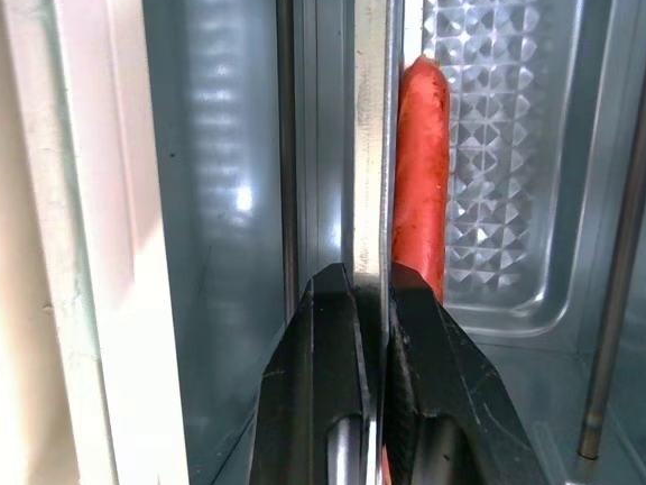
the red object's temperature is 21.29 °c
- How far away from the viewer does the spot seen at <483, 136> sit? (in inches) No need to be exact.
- 10 inches
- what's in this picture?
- a black gripper is reaching around a metal edge beside a long red object, with shiny grey surfaces and a textured metal panel behind it.
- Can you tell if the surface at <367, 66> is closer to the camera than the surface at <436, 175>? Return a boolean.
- true
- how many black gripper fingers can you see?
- two
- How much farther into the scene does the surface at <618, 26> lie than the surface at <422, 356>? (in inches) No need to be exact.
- 6 inches
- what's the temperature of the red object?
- it's 21.29 °c.
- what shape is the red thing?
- long and rounded, like a sausage
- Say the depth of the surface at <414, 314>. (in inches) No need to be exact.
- 3 inches
